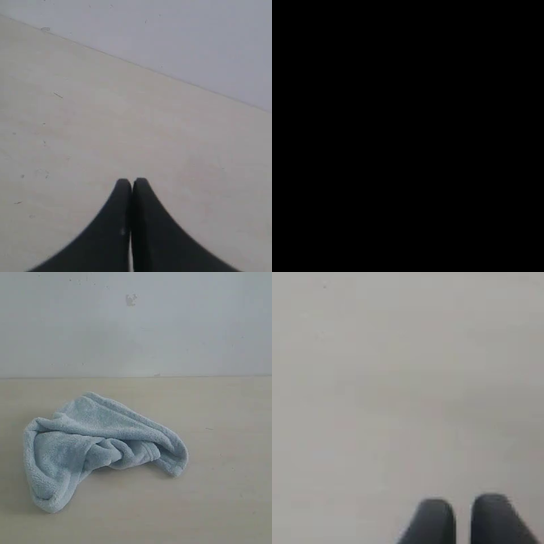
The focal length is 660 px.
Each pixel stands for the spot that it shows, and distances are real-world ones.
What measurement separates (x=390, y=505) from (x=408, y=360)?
143 millimetres

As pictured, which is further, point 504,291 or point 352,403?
point 504,291

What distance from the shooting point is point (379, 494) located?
1.213ft

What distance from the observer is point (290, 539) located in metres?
0.345

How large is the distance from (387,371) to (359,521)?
0.140 metres

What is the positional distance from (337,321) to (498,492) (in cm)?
21.6

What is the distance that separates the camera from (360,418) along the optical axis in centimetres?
42.4

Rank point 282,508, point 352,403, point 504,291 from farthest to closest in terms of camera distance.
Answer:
point 504,291
point 352,403
point 282,508

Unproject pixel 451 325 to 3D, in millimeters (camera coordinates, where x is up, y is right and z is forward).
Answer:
(64, 34, 517)

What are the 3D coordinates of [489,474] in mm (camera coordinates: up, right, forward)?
(-38, 47, 382)

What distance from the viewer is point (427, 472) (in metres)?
0.383

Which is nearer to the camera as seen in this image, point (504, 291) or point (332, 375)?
point (332, 375)

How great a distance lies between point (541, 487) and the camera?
373 millimetres

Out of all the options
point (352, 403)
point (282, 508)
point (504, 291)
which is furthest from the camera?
point (504, 291)

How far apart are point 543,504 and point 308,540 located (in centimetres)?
12.6

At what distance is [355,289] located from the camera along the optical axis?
564 millimetres

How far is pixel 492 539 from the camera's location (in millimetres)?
97

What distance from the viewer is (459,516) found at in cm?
10.5

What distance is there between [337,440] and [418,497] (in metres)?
0.068

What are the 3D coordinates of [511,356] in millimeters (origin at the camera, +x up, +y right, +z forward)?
(38, 76, 482)

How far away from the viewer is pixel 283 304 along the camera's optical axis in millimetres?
541

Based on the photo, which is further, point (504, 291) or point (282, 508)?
point (504, 291)

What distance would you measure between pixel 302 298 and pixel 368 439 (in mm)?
189
